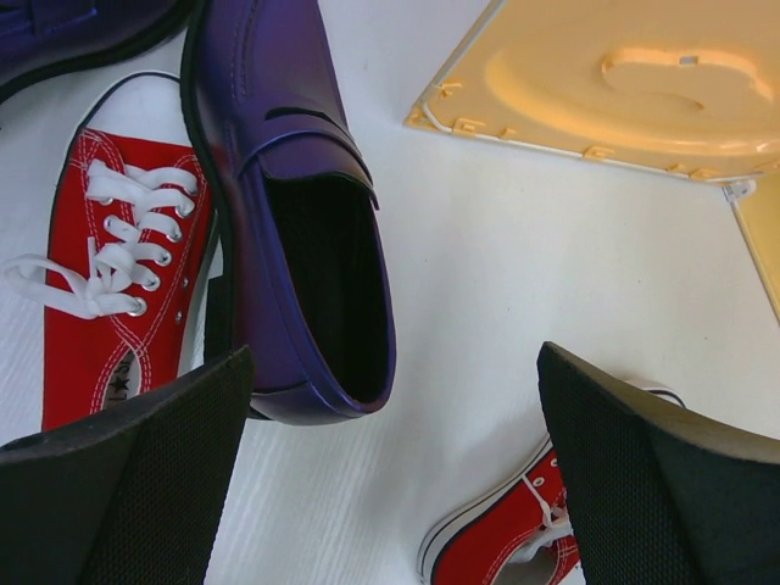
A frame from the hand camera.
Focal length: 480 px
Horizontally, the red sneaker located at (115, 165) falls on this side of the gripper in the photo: left
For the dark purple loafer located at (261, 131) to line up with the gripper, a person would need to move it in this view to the right.
